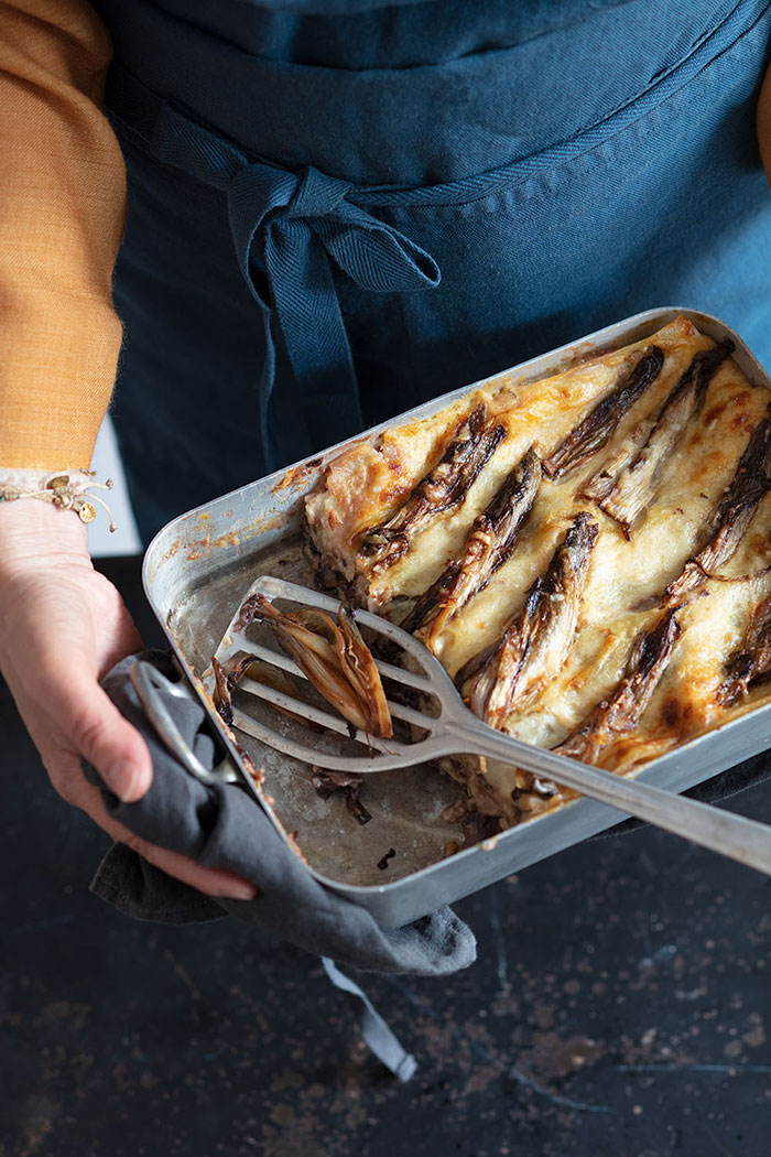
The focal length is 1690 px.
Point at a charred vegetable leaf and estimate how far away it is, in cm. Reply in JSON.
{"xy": [534, 633], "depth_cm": 89.9}
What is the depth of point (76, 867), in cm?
125.4
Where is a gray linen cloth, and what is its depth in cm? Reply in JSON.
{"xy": [248, 856], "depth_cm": 81.1}
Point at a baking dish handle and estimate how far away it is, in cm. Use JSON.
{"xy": [167, 725], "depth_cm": 84.1}
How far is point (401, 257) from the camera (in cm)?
96.1
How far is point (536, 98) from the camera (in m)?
0.914
